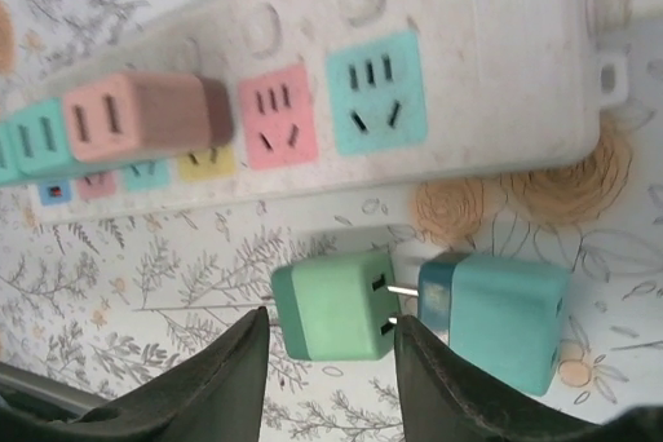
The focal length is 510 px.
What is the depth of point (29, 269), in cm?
38.7
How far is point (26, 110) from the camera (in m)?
0.195
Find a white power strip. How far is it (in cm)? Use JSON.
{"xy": [491, 67], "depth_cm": 14.1}
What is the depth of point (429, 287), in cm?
17.2
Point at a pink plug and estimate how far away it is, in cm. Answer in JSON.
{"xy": [126, 116], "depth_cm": 16.2}
